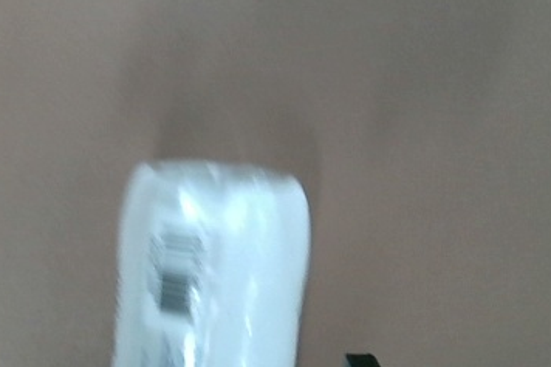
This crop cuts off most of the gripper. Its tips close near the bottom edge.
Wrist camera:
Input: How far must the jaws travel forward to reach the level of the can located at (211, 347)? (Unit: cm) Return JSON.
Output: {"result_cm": 4}
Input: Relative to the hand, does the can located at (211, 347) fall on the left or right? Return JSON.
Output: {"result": "right"}
